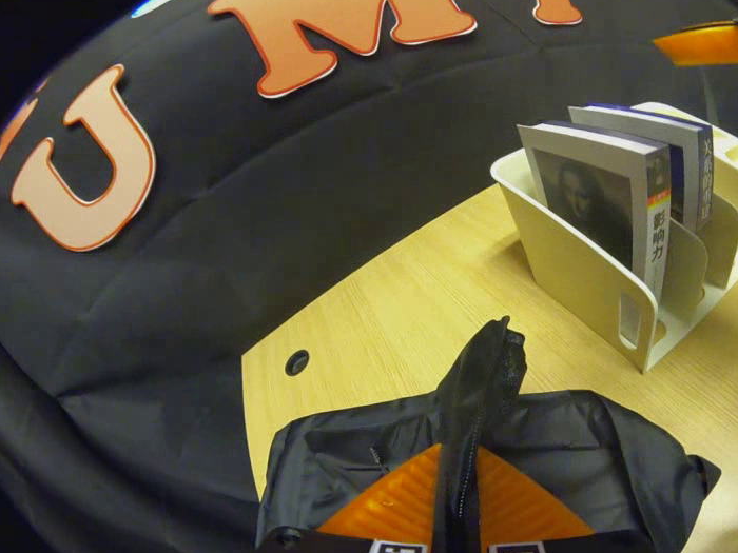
how far away is pixel 349,86 from the camera in this shot
Measure in metres. Answer: Roughly 0.47 m.
Report the depth value at the portrait cover seen at 595,209. Measure in metres. Answer: Roughly 0.25 m.
Camera-wise, the black schoolbag seen at 610,461 or the white bookshelf seen at 584,272, which is closer? Answer: I'd say the black schoolbag.
Relative to the camera, is pixel 491,469 farther off than pixel 598,447? Answer: No.
i need the depth for pixel 629,548
Measure in metres. Answer: It's 0.04 m away.
Which has the larger depth value, pixel 504,449 or pixel 518,487? Answer: I think pixel 504,449.
What's the camera depth reading for pixel 618,255? Measure in metres. Answer: The camera is 0.25 m from pixel 618,255.
